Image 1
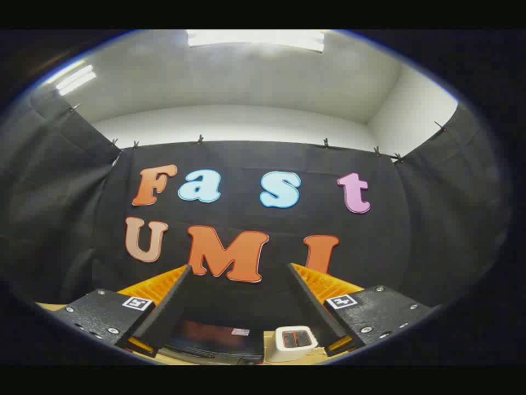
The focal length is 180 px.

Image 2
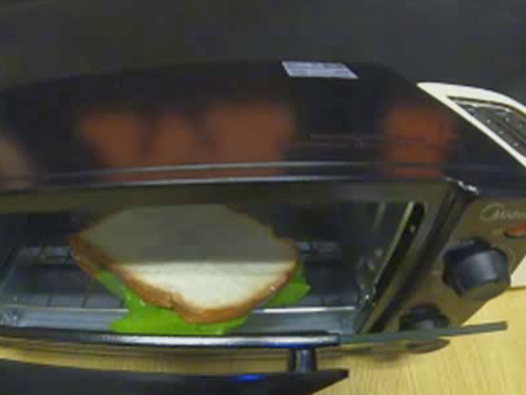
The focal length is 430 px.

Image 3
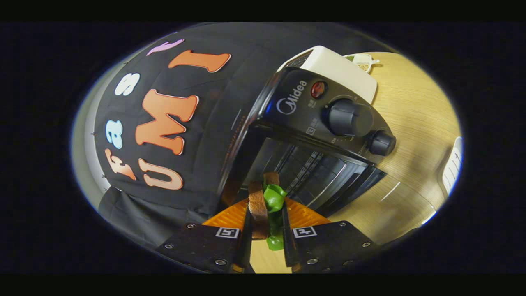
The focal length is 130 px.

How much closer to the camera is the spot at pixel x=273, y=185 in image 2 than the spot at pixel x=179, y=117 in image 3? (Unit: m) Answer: 0.29 m
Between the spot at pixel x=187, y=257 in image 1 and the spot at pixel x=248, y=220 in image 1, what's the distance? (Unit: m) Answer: 0.35 m
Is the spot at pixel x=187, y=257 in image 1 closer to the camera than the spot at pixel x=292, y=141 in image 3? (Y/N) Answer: N
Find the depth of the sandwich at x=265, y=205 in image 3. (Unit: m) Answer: 0.11 m
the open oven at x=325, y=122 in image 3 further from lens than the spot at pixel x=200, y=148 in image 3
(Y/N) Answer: N
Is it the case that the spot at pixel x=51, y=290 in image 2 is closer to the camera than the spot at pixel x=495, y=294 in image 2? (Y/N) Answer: N
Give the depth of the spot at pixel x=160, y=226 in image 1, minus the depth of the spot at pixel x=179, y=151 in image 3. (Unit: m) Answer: 0.24 m
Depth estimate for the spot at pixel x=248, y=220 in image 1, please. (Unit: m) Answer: 0.81 m
